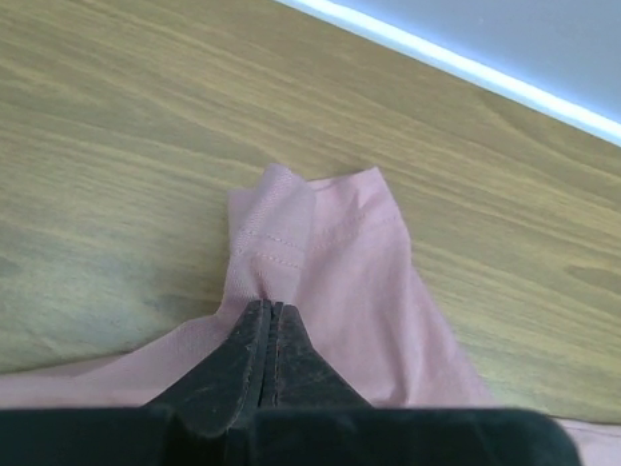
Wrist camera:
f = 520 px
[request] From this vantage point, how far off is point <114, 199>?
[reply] 0.214 m
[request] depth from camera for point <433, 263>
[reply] 0.241 m
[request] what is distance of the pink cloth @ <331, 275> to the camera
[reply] 0.225 m
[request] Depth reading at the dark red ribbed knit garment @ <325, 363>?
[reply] not visible
